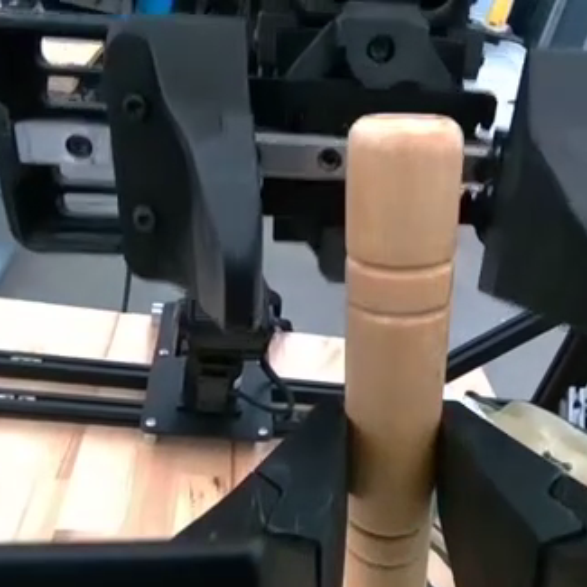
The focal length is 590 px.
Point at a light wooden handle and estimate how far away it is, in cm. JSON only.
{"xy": [403, 150], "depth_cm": 7.7}
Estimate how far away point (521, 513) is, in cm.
6.5
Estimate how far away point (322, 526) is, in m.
0.07
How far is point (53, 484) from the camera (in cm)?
49.6
